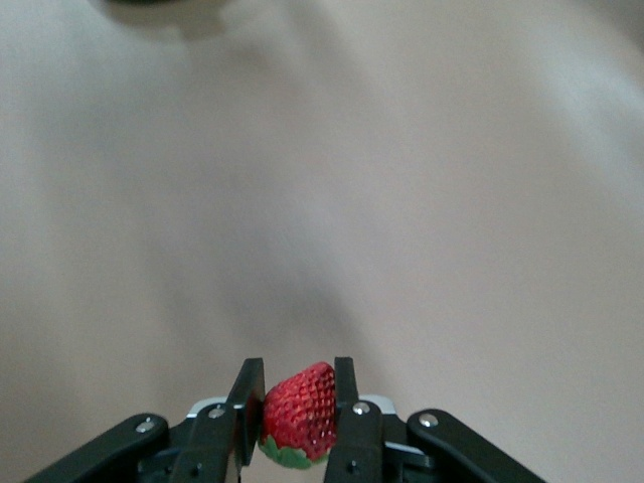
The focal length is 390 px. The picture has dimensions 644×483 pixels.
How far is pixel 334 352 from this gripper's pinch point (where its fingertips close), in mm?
71

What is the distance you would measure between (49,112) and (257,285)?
0.244 m

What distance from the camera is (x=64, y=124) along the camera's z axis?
12.52 inches

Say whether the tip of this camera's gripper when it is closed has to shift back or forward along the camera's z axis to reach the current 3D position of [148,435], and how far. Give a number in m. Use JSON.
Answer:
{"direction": "back", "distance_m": 0.057}

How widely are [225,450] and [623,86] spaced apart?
356 millimetres

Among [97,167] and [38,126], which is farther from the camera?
[38,126]

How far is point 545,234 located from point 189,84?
29.6 cm

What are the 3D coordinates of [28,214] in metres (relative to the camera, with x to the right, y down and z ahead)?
(-0.221, -0.021, 0.288)

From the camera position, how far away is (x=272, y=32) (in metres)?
0.341

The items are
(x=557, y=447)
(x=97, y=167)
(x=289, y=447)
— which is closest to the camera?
(x=289, y=447)

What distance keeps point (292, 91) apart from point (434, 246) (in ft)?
0.555

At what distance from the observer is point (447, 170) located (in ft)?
0.898

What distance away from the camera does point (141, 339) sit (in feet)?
0.801

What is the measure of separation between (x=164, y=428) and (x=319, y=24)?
1.108 feet

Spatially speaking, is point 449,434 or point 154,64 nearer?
point 449,434

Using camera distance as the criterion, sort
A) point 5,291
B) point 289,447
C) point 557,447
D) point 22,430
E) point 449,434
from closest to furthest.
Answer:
point 449,434 < point 289,447 < point 557,447 < point 22,430 < point 5,291

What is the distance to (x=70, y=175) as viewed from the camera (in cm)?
29.8

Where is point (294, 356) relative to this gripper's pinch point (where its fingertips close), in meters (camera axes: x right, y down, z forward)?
(-0.007, 0.008, 0.069)

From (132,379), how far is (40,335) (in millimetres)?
74

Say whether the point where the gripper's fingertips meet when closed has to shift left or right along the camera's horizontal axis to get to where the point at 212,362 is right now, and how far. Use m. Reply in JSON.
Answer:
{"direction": "left", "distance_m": 0.057}

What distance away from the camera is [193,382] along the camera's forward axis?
0.231 meters

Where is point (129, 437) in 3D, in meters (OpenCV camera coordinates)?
(-0.054, 0.053, 0.106)

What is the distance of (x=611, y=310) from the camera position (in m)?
0.228

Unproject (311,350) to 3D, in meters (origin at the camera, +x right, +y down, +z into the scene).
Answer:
(-0.008, 0.065, 0.234)

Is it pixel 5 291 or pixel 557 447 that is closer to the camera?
pixel 557 447

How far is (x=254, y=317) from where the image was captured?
0.801 feet

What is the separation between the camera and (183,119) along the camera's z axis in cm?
31.0
